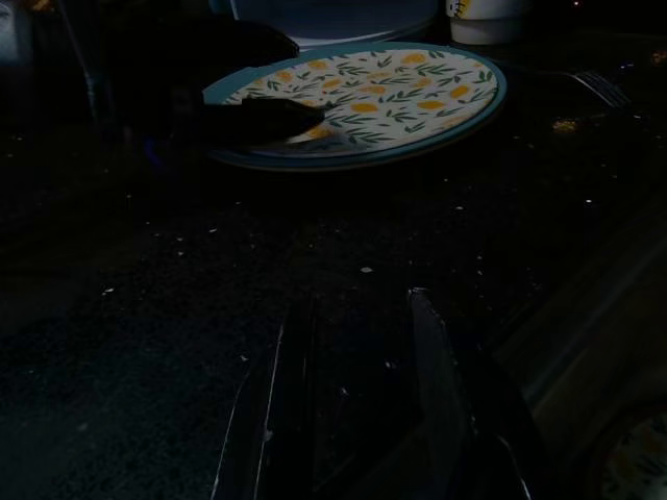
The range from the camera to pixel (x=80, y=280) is 18.2 cm.
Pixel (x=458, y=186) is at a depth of 21.7 cm.
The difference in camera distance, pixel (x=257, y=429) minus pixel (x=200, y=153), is -16.6 cm.
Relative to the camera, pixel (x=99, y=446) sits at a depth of 12.1 cm.
